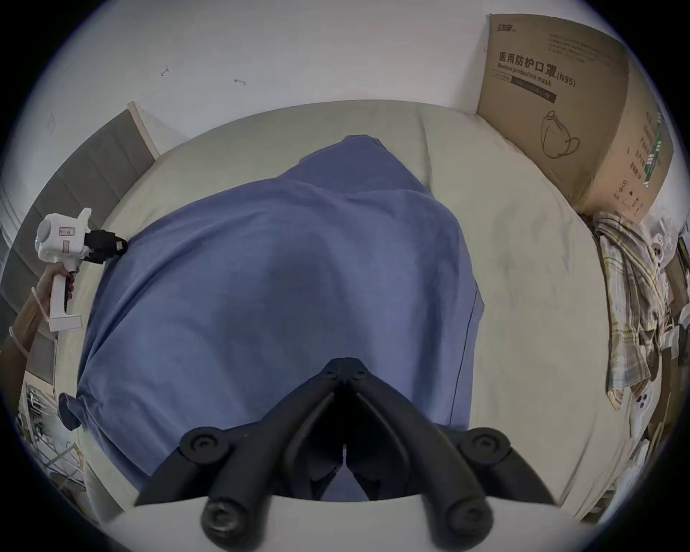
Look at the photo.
Query: I'd like to know the distance between the surface at x=391, y=395 and the surface at x=431, y=266. Use mm.
Result: Approximately 130 millimetres.
Query: The surface at x=427, y=111 and the surface at x=495, y=411: which one is nearer to the camera?
Result: The surface at x=495, y=411, I think.
Query: From where this photo was taken, how far away is the surface at x=277, y=123, in mm?
Result: Depth: 457 millimetres.
Query: Could you estimate how far the surface at x=248, y=170 is from the camera, in mm?
Result: That's 310 millimetres.
Query: Tell me which of the surface at x=431, y=266 and the surface at x=463, y=392 sits nearer to the lens.
Result: That would be the surface at x=463, y=392.
Query: Please tell me the depth of the surface at x=391, y=395 as seen from the camera. Use mm.
Result: Roughly 72 millimetres.
Query: Length of the straight line joining the surface at x=495, y=411 and the surface at x=248, y=170, in mm?
Result: Roughly 467 millimetres in a straight line.
